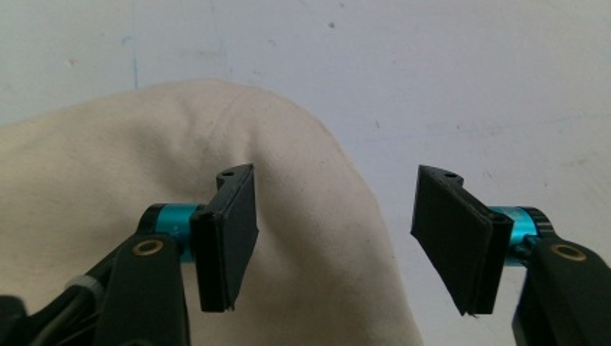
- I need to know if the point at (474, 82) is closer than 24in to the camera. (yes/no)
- yes
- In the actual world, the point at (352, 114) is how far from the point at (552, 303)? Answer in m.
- ~0.168m
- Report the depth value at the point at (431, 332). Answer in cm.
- ~15.1cm
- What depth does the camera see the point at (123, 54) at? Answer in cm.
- ~19.0cm
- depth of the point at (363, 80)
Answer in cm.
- ~23.0cm
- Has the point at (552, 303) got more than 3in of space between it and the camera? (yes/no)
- no
